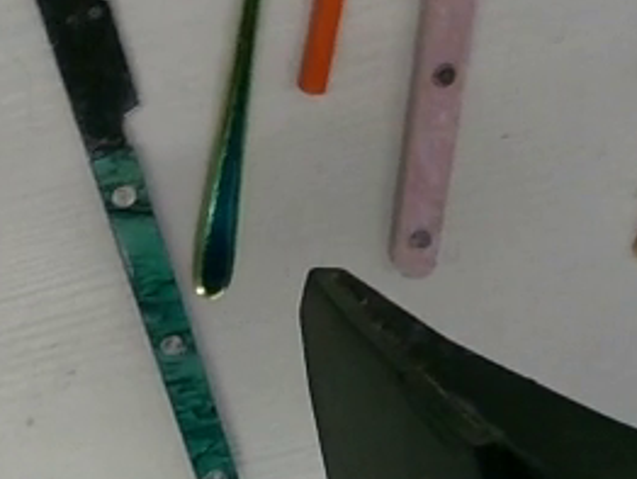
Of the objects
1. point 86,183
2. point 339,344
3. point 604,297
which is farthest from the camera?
point 604,297

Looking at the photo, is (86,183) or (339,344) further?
(86,183)

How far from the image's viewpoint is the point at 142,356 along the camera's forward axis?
26.7 centimetres

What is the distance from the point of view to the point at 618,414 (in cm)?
31.2

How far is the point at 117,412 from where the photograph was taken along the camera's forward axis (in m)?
0.272

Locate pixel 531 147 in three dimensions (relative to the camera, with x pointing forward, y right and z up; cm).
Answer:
(27.1, 5.6, 2.5)

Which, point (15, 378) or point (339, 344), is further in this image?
point (15, 378)

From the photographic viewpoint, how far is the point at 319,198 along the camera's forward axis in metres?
0.262

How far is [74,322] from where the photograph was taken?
25.9cm

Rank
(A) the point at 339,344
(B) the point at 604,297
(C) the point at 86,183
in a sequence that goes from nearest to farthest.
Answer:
(A) the point at 339,344
(C) the point at 86,183
(B) the point at 604,297

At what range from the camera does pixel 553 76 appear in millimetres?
265

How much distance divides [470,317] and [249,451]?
7.5 cm

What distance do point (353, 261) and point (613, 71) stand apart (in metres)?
0.085

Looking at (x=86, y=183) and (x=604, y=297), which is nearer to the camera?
(x=86, y=183)

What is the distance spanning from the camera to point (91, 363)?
0.868 ft

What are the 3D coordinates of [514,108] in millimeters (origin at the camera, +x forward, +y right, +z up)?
(266, 51, 35)

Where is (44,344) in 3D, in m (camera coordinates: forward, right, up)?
(0.259, -0.076, -0.029)

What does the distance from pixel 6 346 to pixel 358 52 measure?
0.408 ft

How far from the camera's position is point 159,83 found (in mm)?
239

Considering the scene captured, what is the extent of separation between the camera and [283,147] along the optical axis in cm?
25.4

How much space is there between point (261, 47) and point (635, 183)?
11.3cm

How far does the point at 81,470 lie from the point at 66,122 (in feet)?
0.348

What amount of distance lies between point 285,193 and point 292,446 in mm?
80
